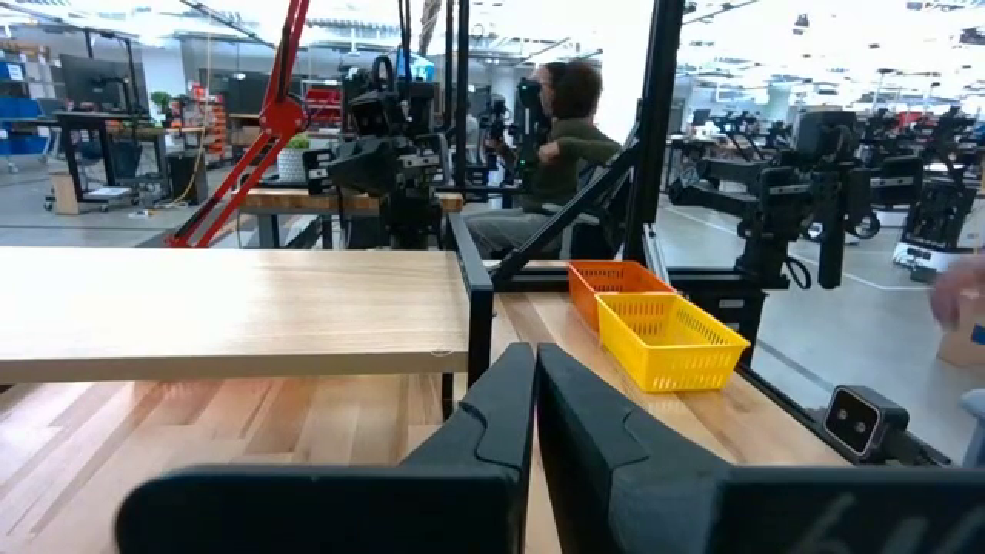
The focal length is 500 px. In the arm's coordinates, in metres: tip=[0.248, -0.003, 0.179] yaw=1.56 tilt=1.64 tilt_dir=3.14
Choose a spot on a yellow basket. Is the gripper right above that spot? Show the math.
Yellow basket: at (679, 351)
Where the gripper would land: below the picture
Offset right in the picture ≈ 0.173 m
Offset up in the picture ≈ 0.350 m
Picture right, in the arm's axes = (cos(yaw), sin(yaw)) = (cos(1.56), sin(1.56)) = (0.011, 1.000)
Picture up, in the arm's axes = (-sin(yaw), cos(yaw)) = (-1.000, 0.011)
Move = offset right × picture right + offset up × picture up = 0.173 × (0.011, 1.000) + 0.350 × (-1.000, 0.011) = (-0.348, 0.177) m
Target = tip + move = (0.248, -0.003) + (-0.348, 0.177) = (-0.100, 0.174) m
Length of the move = √((-0.348)² + 0.177²) = 0.390 m
Lined up (within 0.02 m)? 0.390 ≥ 0.02, so no
